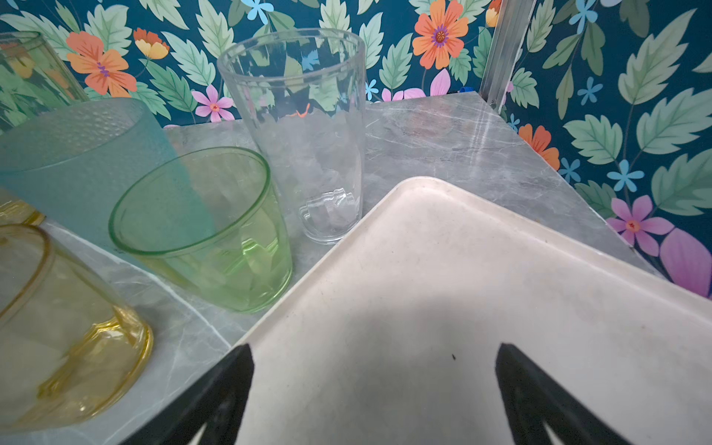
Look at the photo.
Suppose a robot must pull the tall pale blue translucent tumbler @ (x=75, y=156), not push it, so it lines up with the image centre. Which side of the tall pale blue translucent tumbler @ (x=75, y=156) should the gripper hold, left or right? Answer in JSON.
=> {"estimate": "right"}
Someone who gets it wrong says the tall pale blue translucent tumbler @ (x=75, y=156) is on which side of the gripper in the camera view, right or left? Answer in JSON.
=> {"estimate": "right"}
